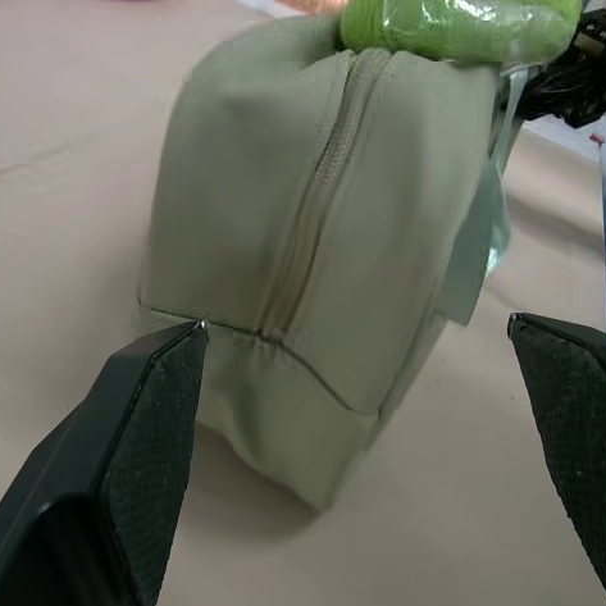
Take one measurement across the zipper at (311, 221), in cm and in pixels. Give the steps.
Actual size ≈ 8.5 cm
Edges: (269, 338), (374, 49)
Size in the image = √((374 - 269)² + (338 - 49)²) = 307 px
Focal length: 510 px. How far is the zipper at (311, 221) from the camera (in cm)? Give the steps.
Distance from the camera = focal length · actual size / size in the image = 510 · 8.5 / 307 = 14.1 cm
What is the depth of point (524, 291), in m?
0.37
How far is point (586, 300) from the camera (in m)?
0.38
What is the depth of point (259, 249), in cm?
14.0
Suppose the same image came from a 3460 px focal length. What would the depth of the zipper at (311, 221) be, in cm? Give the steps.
Distance from the camera = focal length · actual size / size in the image = 3460 · 8.5 / 307 = 95.8 cm
